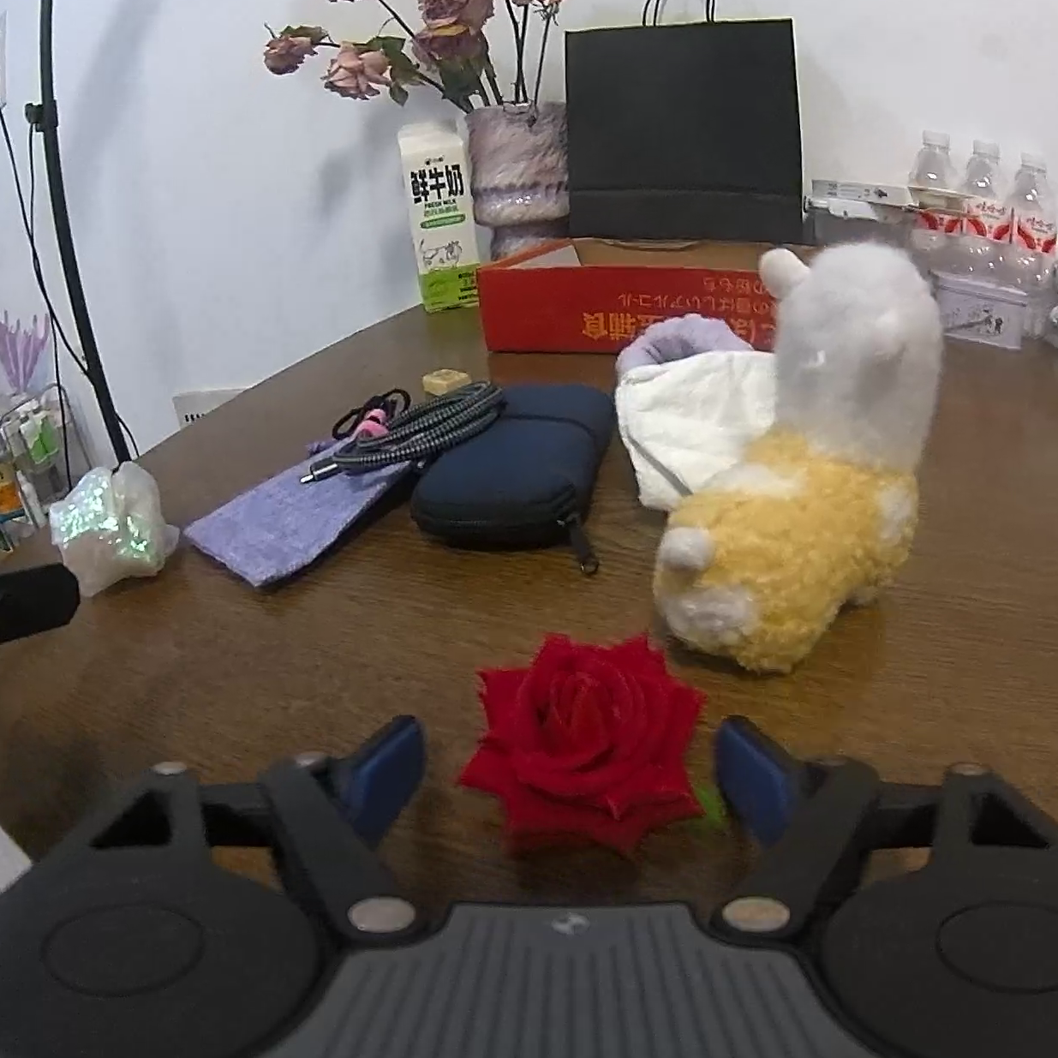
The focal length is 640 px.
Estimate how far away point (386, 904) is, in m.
0.058
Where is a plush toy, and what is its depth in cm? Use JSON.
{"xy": [796, 534], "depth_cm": 16.0}
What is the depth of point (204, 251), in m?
0.915
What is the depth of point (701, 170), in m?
0.544
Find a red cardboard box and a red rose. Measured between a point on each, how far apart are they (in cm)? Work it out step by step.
Red cardboard box: pixel (572, 294), depth ~ 44.1 cm
Red rose: pixel (582, 750), depth ~ 13.3 cm
Gap in the image plane ~ 24.8 cm
Depth gap = 44.1 - 13.3 = 30.8 cm
Straight-line distance = sqrt(gap in the image plane**2 + depth gap**2) = sqrt(24.8**2 + 30.8**2) = 39.5 cm
